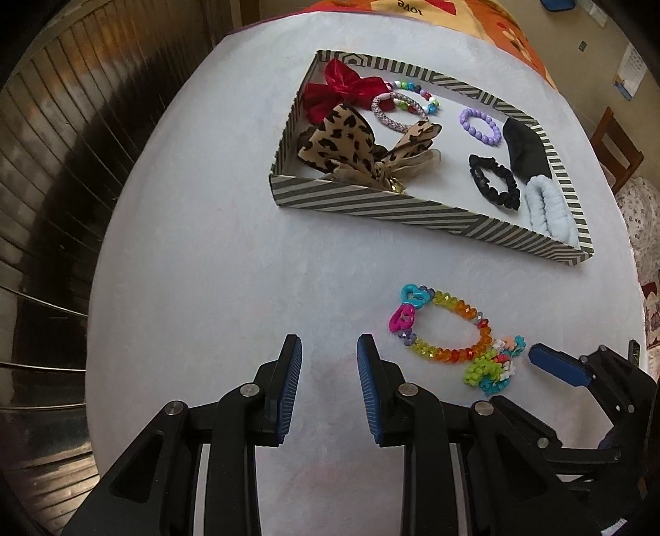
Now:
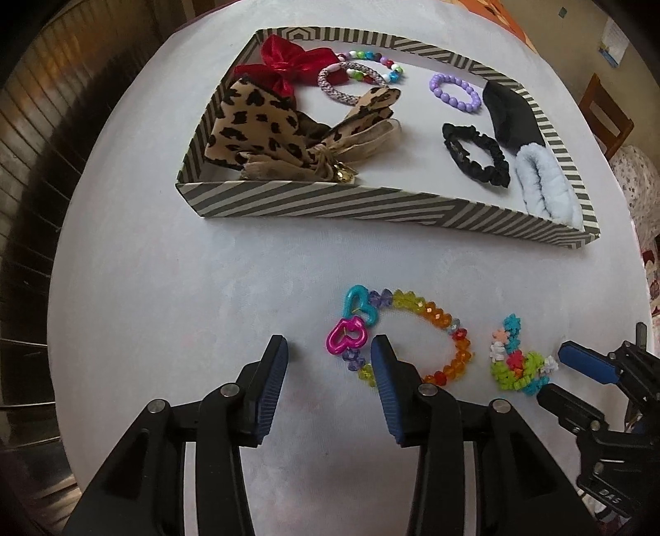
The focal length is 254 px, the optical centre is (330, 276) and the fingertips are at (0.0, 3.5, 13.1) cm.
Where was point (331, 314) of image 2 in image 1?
[386, 296]
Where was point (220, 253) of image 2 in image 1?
[294, 237]
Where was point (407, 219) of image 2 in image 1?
[439, 227]
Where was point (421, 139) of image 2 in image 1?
[451, 165]
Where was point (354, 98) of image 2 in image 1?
[401, 125]
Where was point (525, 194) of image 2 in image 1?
[532, 217]
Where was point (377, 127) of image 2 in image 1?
[423, 154]
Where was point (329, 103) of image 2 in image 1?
[381, 127]
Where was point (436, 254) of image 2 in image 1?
[461, 258]
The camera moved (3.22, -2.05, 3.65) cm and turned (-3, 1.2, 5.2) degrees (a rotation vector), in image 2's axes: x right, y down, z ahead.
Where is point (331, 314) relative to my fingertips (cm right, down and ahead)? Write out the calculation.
In image 1: (386, 296)
Lens distortion: small
Corrected for the turn = (386, 296) rotated by (3, -1.2, -5.2) degrees = (381, 278)
Parallax in x = 381 - 331 = 50 px
Pixels from centre = 381 - 330 = 51 px
Depth = (focal length × move right - pixels from centre × move ahead) / parallax = (254 × 3.22 - 51 × 3.65) / 50 = (817.88 - 186.15) / 50 = 631.73 / 50 = 12.6 cm
Right of the camera = (x - centre x) × depth / focal length = (331 - 330) × 12.6 / 254 = 0.0 cm
Down from the camera = (y - centre y) × depth / focal length = (314 - 276) × 12.6 / 254 = 1.9 cm
Offset = (right, down, depth) - fingertips = (0.0, 1.9, 12.6) - (0.0, 3.5, 13.1) = (0.0, -1.6, -0.5) cm
Between the fingers? maybe
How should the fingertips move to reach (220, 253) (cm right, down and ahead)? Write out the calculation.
In image 1: (294, 237)
Lens distortion: too large to triangulate
Depth ≈ 13.6 cm
Right of the camera ≈ -6.3 cm
Down from the camera ≈ -1.3 cm
Offset = (right, down, depth) - fingertips = (-6.3, -1.3, 13.6) - (0.0, 3.5, 13.1) = (-6.3, -4.8, 0.5) cm
Between the fingers? no
